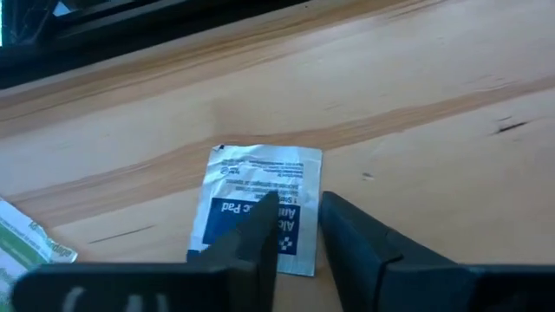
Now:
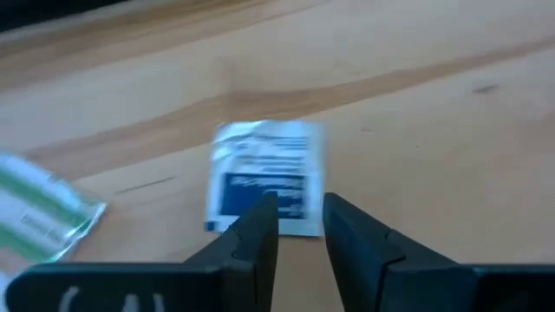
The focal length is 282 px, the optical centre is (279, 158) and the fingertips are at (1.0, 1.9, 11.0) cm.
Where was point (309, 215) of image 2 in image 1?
[304, 251]
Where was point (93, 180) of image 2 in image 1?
[72, 228]
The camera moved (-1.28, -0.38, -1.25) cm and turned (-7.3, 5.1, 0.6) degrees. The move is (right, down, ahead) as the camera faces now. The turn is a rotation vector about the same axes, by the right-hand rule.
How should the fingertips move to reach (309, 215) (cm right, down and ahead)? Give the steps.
In image 1: (304, 251)
Lens distortion: small
Corrected for the turn = (304, 251) rotated by (7.3, -5.1, -0.6) degrees = (279, 212)
Disparity in x = 279 - 309 = -30 px
Pixels from centre = 279 - 279 = 0 px
Depth = (focal length · move right - pixels from centre · move ahead) / disparity = (282 · (-1.28) - 0 · (-1.25)) / (-30) = (-360.96 - 0) / (-30) = -360.96 / (-30) = 12.0 cm
Right of the camera = (x - centre x) · depth / focal length = (309 - 279) · 12.0 / 282 = 1.3 cm
Down from the camera = (y - centre y) · depth / focal length = (215 - 158) · 12.0 / 282 = 2.4 cm
Offset = (right, down, depth) - fingertips = (1.3, 2.4, 12.0) - (1.0, 1.9, 11.0) = (0.3, 0.5, 1.0) cm
If I closed now, would that point be between the fingertips? maybe
